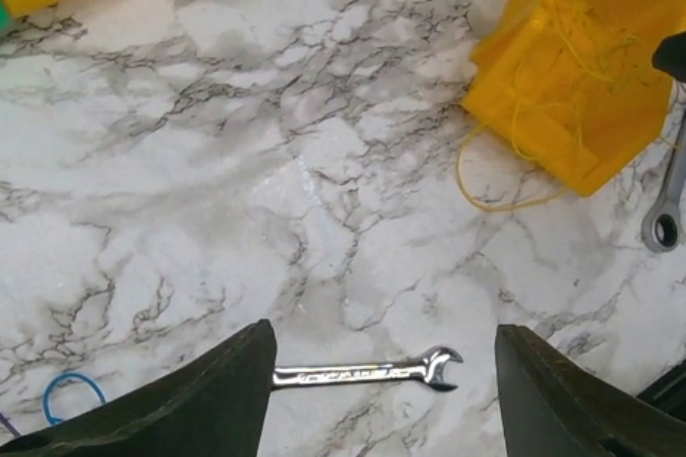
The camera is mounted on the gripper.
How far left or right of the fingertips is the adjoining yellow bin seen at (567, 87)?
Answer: 0.125 meters right
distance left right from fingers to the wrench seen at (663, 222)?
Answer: 0.221 meters right
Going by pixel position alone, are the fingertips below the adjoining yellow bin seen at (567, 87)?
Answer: yes
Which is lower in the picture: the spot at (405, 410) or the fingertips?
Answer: the spot at (405, 410)
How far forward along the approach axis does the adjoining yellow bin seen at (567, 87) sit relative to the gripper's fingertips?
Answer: 0.308 meters
